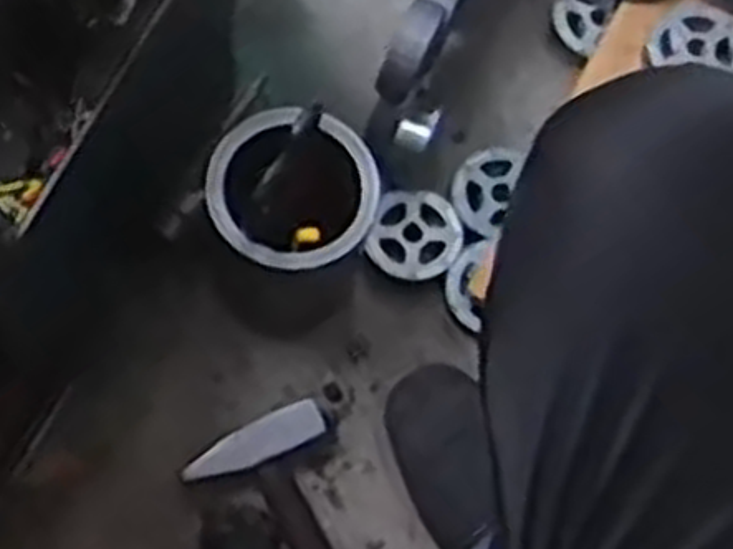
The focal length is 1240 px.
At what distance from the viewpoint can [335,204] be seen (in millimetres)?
864

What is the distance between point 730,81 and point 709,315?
99mm

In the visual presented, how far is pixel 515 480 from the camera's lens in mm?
593

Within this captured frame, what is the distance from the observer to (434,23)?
3.085 feet

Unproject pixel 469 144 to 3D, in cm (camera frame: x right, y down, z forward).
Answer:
(8.6, -11.1, 107.5)

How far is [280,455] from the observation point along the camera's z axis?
0.941m

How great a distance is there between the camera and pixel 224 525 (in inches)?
36.82

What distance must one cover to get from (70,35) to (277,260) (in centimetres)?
20.5

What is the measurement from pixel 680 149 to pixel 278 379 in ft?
1.711

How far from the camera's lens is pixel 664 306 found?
1.818ft

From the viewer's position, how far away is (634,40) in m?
1.074

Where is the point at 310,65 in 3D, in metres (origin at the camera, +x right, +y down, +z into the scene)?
(-0.050, -0.181, 1.068)

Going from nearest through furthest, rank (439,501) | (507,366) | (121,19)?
1. (507,366)
2. (121,19)
3. (439,501)

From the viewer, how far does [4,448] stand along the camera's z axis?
90.8 centimetres

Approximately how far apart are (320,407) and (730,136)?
0.517m

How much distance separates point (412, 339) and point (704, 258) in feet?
1.559

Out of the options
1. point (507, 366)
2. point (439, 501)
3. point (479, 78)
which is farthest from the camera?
point (479, 78)

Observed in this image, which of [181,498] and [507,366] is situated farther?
[181,498]

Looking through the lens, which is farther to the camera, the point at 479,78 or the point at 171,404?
the point at 479,78

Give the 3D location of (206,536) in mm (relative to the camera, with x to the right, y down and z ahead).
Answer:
(-123, 199, 932)

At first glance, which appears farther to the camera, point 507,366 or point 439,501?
point 439,501

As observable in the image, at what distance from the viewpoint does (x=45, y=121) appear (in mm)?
756

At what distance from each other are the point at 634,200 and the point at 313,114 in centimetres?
34.5
